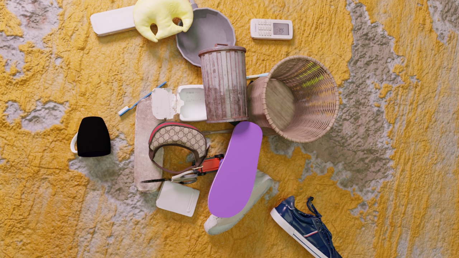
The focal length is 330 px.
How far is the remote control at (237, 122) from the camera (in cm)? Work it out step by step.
Opposite edges: (253, 80), (231, 124)
Actual size across the line of sight ≈ 15.0 cm
Size in the image = √((253 − 231)² + (124 − 80)²) = 49 px
Distance = focal length × actual size / size in the image = 330 × 15.0 / 49 = 101.0 cm
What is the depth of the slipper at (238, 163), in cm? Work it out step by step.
Opposite edges: (257, 124), (219, 217)
Actual size across the line of sight ≈ 27.9 cm
Size in the image = √((257 − 219)² + (217 − 124)²) = 100 px
Distance = focal length × actual size / size in the image = 330 × 27.9 / 100 = 92.1 cm
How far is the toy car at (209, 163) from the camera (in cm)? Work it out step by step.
Opposite edges: (195, 173), (223, 154)
Actual size across the line of sight ≈ 10.2 cm
Size in the image = √((223 − 195)² + (173 − 154)²) = 34 px
Distance = focal length × actual size / size in the image = 330 × 10.2 / 34 = 99.0 cm
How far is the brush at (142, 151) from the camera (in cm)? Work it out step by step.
Opposite edges: (149, 96), (146, 192)
Actual size across the line of sight ≈ 27.3 cm
Size in the image = √((149 − 146)² + (192 − 96)²) = 96 px
Distance = focal length × actual size / size in the image = 330 × 27.3 / 96 = 93.8 cm
